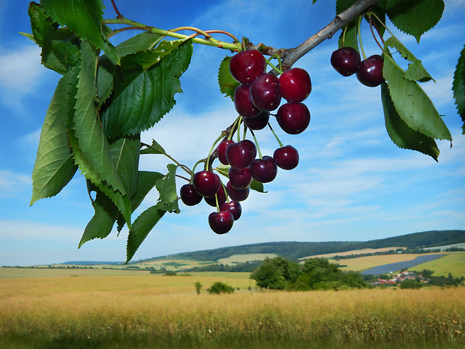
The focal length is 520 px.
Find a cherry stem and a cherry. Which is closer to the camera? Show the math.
Cherry stem: pixel (360, 37), depth ≈ 38.5 cm
Cherry: pixel (265, 92), depth ≈ 32.9 cm
Compare the depths: 32.9 < 38.5
Closer to the camera: cherry
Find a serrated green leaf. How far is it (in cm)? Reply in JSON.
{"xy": [94, 136], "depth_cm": 29.2}
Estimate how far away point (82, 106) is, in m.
0.284
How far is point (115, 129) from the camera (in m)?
0.339
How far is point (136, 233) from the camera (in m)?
0.412
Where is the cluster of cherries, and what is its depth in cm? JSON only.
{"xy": [244, 151], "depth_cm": 38.3}
